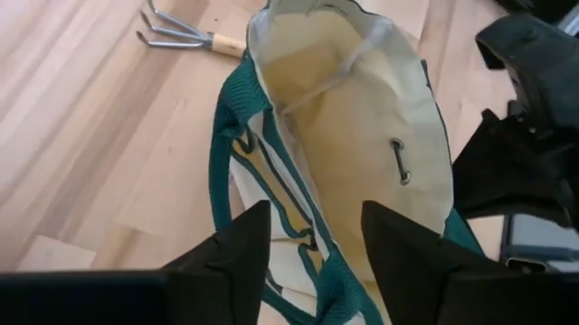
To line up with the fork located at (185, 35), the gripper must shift left.
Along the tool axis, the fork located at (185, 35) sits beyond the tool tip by 20.8 cm.
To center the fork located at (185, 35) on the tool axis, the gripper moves 11.3 cm to the left and 7.7 cm up.
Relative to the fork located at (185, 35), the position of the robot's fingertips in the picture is lower.
